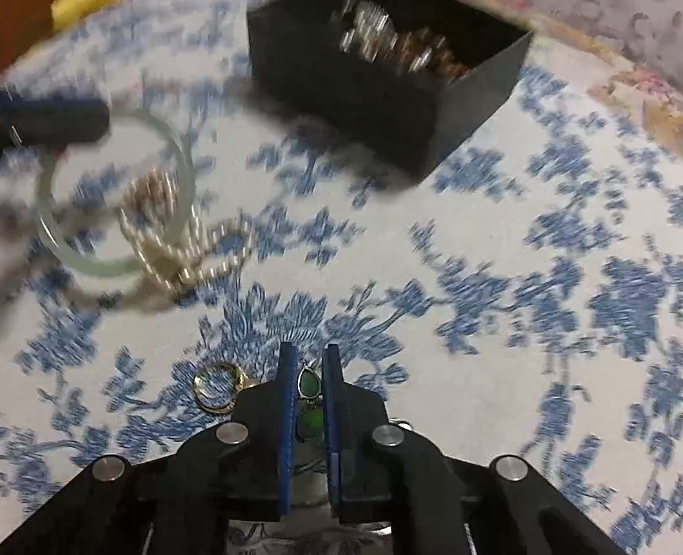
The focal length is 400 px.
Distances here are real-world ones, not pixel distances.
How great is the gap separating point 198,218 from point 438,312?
0.382ft

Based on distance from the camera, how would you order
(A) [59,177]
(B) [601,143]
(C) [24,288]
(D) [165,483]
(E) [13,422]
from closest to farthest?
(D) [165,483] < (E) [13,422] < (C) [24,288] < (A) [59,177] < (B) [601,143]

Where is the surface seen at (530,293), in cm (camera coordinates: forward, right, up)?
(16.9, 8.7, -0.8)

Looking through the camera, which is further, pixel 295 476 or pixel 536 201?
pixel 536 201

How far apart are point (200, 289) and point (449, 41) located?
0.23 metres

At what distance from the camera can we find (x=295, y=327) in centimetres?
15.5

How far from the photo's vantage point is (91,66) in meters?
0.25

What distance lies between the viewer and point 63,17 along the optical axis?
394 mm

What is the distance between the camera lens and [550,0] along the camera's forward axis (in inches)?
54.04

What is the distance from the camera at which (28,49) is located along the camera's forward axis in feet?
1.30

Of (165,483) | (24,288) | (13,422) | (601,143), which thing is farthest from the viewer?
(601,143)

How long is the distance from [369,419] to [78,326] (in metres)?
0.14

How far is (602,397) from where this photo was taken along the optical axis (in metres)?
0.15

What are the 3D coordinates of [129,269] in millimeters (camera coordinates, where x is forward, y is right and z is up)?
(156, -92, 3)

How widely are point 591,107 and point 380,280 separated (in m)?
0.25

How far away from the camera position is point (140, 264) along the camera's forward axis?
15.9 centimetres

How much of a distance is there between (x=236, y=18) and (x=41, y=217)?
259 millimetres

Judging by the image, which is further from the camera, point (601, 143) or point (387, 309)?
point (601, 143)

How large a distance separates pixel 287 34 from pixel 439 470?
200 mm

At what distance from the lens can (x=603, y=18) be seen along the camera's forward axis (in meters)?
1.27

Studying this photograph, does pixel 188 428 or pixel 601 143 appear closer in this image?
pixel 188 428

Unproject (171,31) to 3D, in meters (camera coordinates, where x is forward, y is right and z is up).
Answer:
(0.273, -0.144, 0.213)

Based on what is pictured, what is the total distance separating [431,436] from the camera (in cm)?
13.7
